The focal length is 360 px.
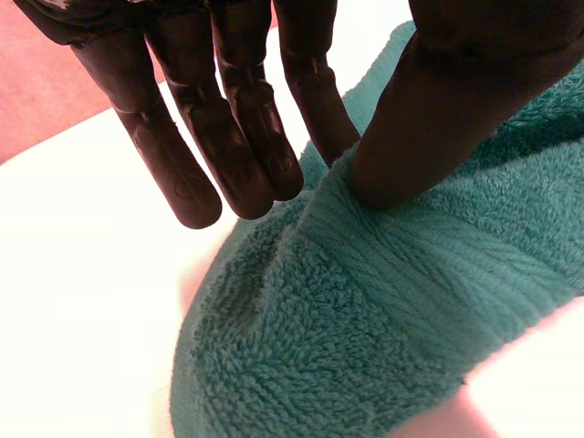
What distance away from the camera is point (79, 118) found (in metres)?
0.56

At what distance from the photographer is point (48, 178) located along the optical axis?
0.41 m

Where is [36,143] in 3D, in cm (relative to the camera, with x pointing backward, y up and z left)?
(-55.7, 12.3, 40.2)

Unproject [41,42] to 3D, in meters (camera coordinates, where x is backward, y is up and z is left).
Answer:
(-0.497, 0.252, 0.352)

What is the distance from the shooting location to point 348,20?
1.563 ft

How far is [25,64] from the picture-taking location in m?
0.50

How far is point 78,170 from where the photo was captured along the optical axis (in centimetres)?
39.9

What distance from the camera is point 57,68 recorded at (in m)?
0.52

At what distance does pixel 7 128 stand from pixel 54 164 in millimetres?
173

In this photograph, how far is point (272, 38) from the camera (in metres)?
0.54

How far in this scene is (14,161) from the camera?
20.95 inches

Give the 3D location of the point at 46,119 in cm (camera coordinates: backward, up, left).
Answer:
(-54.7, 15.9, 37.9)

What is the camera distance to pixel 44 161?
47.6cm
